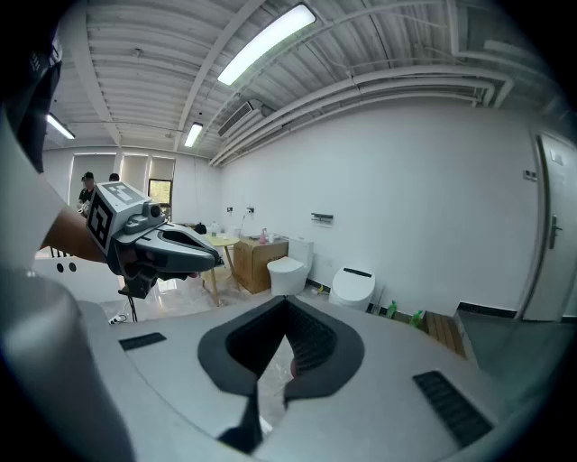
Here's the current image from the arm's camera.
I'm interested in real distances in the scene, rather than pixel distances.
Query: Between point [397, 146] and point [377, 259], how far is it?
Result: Roughly 1.29 m
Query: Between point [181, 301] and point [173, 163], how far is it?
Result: Roughly 4.30 m
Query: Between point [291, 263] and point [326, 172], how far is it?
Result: Roughly 1.32 m
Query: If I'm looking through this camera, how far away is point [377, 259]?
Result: Roughly 1.37 m
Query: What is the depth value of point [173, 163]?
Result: Roughly 3.31 m
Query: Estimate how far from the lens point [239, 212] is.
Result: Roughly 3.45 m
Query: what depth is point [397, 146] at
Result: Roughly 1.13 m
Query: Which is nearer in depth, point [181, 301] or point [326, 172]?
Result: Point [181, 301]
